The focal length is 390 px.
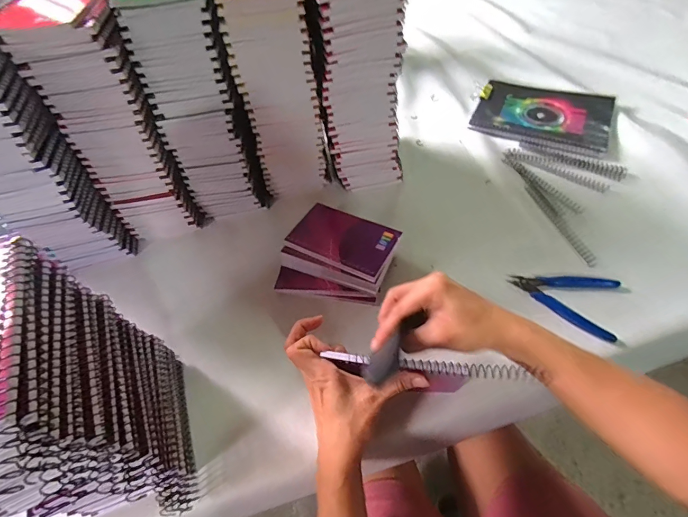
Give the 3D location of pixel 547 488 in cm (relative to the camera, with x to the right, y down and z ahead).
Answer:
(25.5, 28.8, 48.7)

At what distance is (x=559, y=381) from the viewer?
1.058ft

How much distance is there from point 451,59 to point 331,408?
73.6 cm

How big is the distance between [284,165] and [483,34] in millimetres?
661

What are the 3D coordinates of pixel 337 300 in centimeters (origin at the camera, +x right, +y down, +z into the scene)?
(-0.8, 5.1, 47.9)

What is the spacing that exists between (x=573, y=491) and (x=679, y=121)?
1.941ft

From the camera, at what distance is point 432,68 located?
77.1cm

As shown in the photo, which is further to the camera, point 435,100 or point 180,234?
point 435,100

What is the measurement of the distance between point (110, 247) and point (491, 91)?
2.212 feet

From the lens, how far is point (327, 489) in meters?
0.320

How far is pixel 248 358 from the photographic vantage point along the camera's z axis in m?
0.445

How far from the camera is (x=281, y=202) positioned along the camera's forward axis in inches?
23.42

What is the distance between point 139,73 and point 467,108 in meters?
0.536

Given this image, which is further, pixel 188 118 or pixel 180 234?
pixel 180 234

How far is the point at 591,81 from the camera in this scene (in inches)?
28.75

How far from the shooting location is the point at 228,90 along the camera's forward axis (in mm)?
443

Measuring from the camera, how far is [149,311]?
488mm

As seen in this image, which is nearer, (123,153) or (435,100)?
(123,153)

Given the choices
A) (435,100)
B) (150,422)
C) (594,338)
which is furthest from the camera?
(435,100)

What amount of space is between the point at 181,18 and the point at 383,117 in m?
0.251

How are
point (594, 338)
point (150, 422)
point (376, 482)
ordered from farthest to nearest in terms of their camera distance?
point (376, 482) → point (594, 338) → point (150, 422)

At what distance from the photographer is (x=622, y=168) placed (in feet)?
1.898

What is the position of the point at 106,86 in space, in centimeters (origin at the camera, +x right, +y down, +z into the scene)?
(-24.4, -17.7, 39.9)
